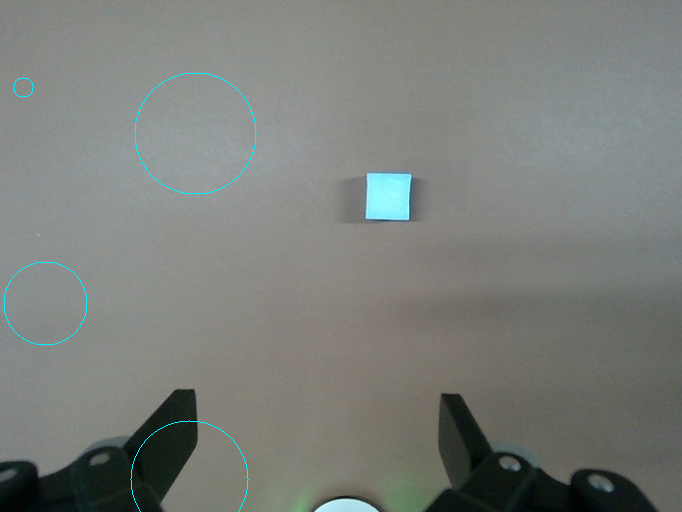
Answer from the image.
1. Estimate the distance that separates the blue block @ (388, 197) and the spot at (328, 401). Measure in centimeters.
Looks like 34.0cm.
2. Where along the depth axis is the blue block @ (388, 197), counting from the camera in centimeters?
I'd say 56.1cm.
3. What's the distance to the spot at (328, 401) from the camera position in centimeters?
Close to 66.5cm.
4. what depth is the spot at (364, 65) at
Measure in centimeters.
Depth: 58.8cm.
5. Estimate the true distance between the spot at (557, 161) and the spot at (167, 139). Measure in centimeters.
They're about 57.6cm apart.
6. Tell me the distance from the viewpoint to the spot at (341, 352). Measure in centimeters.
The depth is 65.2cm.
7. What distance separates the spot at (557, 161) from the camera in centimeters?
The camera is 60.2cm from the spot at (557, 161).
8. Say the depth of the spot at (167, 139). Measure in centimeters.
It's about 61.0cm away.
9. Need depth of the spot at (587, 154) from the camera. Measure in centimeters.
I'd estimate 59.9cm.
